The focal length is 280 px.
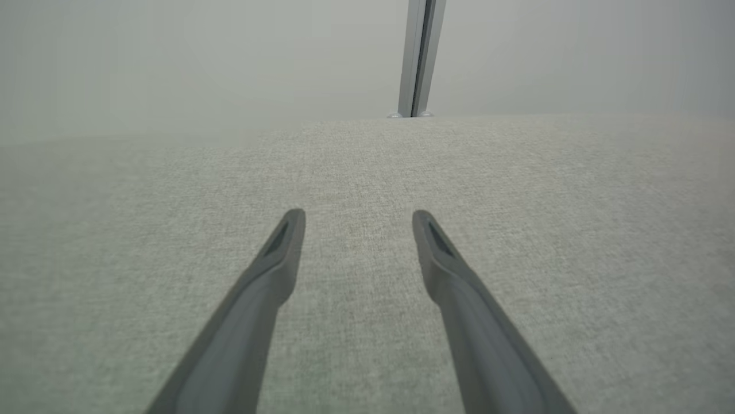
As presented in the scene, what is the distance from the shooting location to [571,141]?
246 millimetres

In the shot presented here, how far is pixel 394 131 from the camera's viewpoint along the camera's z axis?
0.874ft

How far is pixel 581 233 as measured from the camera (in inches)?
6.16

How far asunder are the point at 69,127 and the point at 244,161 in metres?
0.60

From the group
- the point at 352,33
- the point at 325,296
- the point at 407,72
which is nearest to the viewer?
the point at 325,296

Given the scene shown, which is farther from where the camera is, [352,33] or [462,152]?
[352,33]

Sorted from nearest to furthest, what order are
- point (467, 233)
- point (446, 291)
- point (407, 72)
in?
1. point (446, 291)
2. point (467, 233)
3. point (407, 72)

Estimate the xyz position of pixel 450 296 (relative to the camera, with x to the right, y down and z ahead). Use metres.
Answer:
(0.022, 0.026, 0.073)

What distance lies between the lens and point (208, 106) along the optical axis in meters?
0.54

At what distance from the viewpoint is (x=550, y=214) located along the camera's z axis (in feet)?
0.55

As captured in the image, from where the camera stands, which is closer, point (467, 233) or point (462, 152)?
point (467, 233)

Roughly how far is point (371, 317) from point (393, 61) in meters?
0.51

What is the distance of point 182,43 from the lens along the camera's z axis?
465mm

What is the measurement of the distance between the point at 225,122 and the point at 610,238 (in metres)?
0.60

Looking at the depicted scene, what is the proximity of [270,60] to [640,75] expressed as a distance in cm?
79.1

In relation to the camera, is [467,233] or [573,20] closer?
[467,233]

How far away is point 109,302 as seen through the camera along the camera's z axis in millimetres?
123

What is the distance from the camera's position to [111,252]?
0.15 metres

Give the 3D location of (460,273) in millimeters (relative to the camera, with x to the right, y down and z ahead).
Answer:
(25, 20, 75)

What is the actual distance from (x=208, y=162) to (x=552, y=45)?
0.65 meters

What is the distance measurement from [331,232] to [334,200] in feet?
0.10

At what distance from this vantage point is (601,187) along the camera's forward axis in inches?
7.46

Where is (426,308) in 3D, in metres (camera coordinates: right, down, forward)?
(0.026, 0.049, 0.123)
